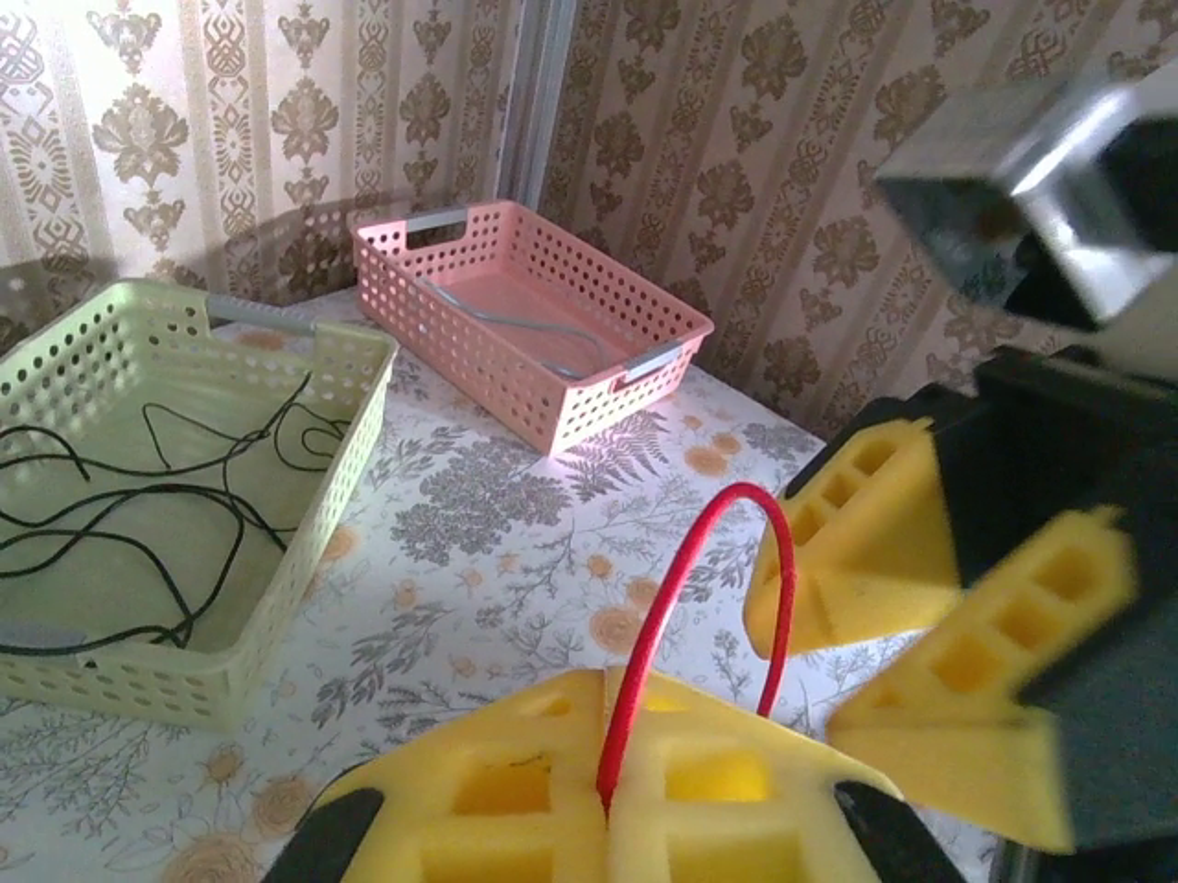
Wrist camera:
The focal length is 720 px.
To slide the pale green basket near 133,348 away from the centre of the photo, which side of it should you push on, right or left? Right.
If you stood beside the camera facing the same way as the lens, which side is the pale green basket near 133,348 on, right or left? Left.
